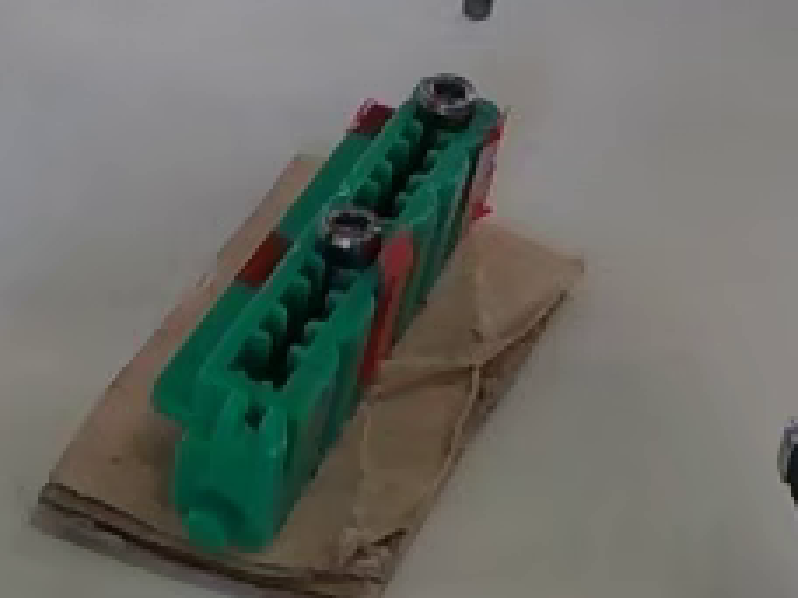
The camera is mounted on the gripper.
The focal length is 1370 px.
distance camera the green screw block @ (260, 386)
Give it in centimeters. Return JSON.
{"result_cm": 9.9}
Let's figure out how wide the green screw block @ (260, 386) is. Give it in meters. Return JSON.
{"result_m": 0.013}
